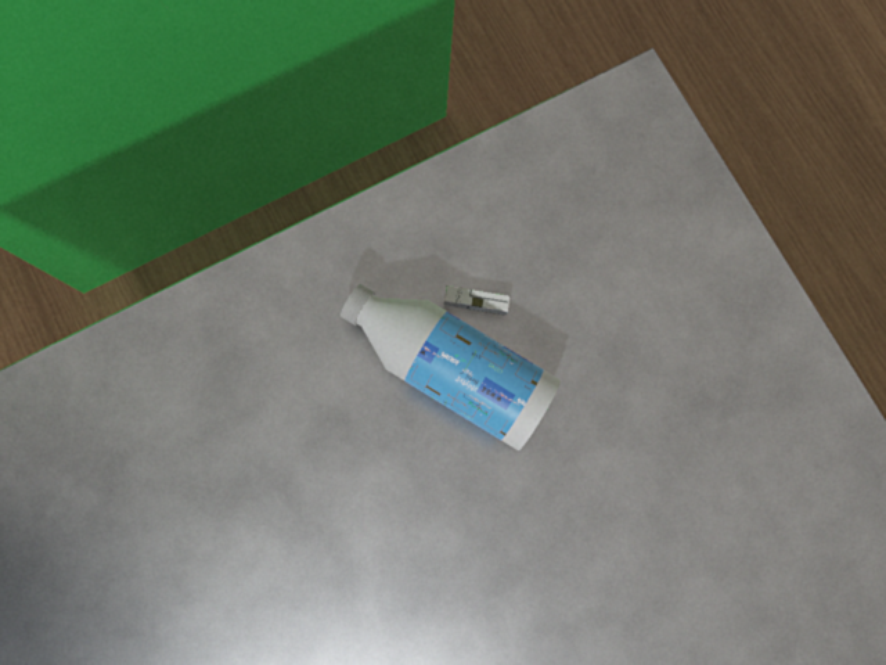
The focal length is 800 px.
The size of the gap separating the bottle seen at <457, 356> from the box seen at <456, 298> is 1.3 centimetres.
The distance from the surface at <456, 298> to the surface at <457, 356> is 7.2 centimetres.
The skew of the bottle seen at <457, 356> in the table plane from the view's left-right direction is 31 deg.
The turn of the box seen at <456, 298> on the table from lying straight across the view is 9 deg.
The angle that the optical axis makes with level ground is 79 deg.
